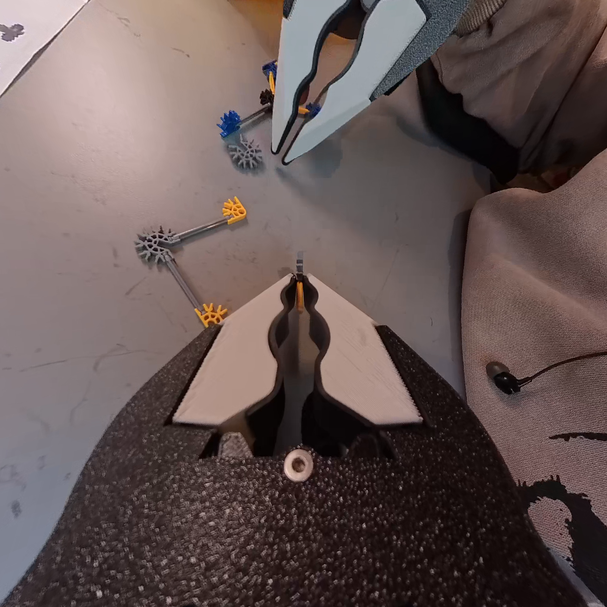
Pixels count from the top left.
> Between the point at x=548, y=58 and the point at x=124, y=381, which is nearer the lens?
point at x=124, y=381
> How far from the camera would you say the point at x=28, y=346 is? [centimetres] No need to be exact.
11
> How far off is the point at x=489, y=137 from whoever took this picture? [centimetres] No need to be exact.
27
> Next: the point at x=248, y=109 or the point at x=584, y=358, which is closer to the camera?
point at x=584, y=358
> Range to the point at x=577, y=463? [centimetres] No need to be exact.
13
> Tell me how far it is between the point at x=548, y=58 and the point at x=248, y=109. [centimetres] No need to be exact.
26
